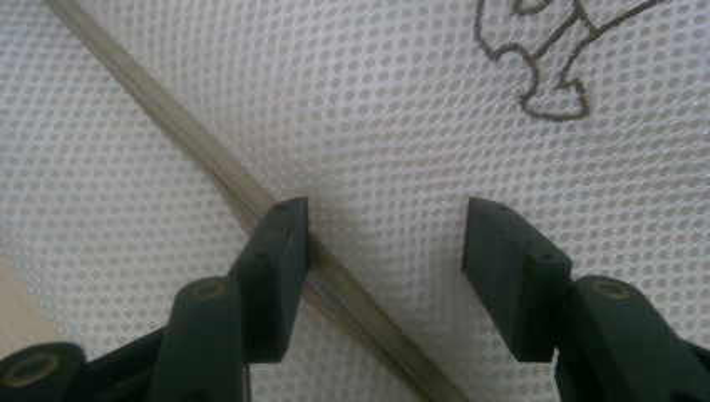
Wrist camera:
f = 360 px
Pick the farther one: pixel <330, 116> or pixel <623, 310>.
=> I'd go with pixel <330, 116>.
From where this photo was taken, how far away is pixel <270, 86>?
=> It's 9.7 centimetres away.
From this vantage point, how far off is pixel <27, 124>?
=> 10.6 centimetres or so.
Let me know the depth of pixel <111, 245>.
=> Roughly 10.8 centimetres from the viewpoint.
Using depth, how far is pixel <111, 245> from pixel <223, 146>?
=> My estimate is 4.6 centimetres.
